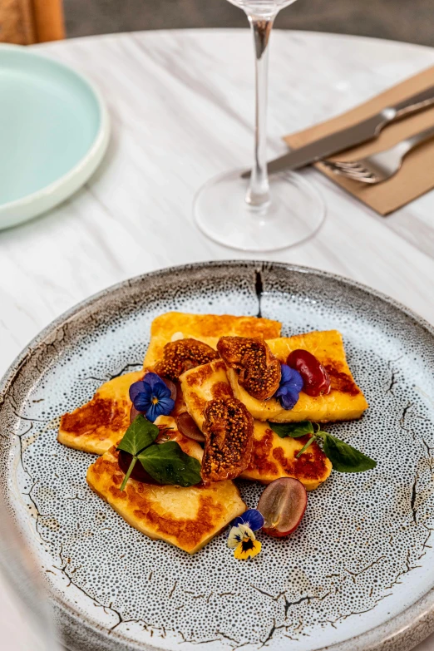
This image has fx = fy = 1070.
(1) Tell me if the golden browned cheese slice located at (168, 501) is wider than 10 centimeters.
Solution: Nope.
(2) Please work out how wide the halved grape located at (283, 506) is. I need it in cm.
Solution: 2.1
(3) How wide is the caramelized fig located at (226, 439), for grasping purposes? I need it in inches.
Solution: 0.9
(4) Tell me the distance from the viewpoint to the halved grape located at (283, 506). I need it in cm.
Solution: 49.7
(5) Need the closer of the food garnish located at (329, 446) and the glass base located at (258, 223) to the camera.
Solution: food garnish
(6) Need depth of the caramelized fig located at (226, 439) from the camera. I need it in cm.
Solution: 49.5
